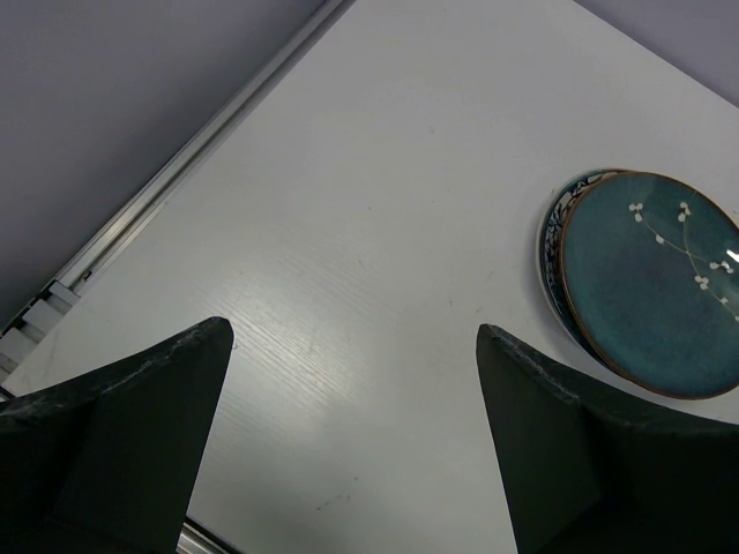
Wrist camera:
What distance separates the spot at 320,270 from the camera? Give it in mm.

409

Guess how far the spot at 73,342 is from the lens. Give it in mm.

360

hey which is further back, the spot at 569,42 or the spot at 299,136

spot at 569,42

